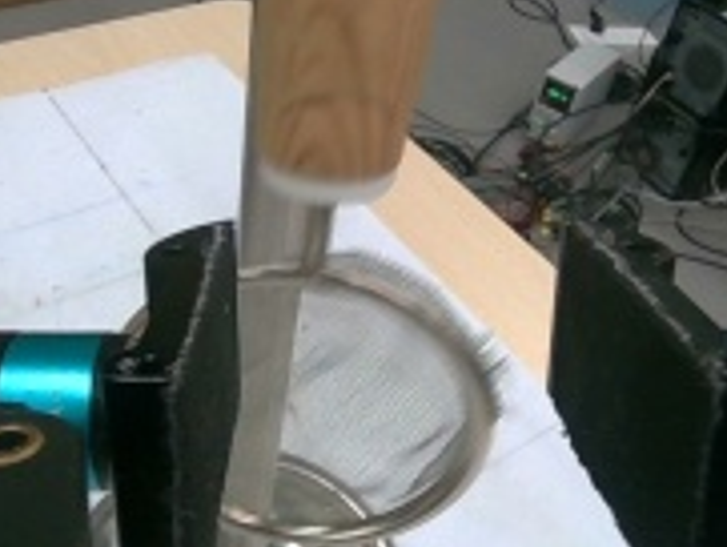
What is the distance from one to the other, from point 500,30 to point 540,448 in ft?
6.184

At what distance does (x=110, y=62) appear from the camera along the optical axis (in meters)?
0.664

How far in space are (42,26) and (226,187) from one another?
60.31 inches

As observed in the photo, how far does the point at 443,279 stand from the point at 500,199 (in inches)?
46.72

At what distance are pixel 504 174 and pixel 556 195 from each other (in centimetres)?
11.1

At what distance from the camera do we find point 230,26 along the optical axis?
0.727 metres

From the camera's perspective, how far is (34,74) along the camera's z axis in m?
0.637

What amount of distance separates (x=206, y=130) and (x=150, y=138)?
0.130ft

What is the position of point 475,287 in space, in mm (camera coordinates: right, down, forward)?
(65, 8, 523)

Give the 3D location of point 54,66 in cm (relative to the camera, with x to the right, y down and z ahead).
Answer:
(-23.6, -15.8, 64.9)

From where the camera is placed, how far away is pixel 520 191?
5.604ft

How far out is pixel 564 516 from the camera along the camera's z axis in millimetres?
416

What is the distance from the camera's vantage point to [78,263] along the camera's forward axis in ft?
1.594

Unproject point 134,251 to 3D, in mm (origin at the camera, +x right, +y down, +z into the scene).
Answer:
(-133, -13, 499)

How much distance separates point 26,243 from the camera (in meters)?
0.491

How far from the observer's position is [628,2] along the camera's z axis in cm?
239.0

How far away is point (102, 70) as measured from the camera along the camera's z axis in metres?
0.658
